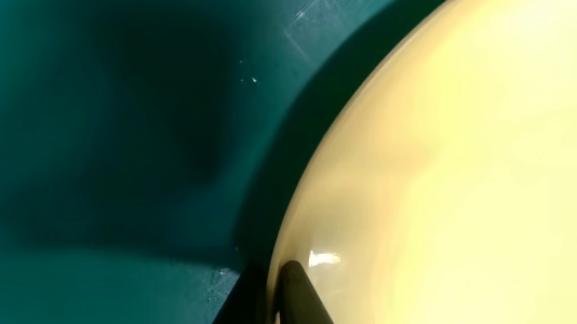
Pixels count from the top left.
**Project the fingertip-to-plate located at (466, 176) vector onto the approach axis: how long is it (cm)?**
Approx. 1.3 cm

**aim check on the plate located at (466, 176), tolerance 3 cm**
No

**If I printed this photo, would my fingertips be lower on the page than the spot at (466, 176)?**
Yes

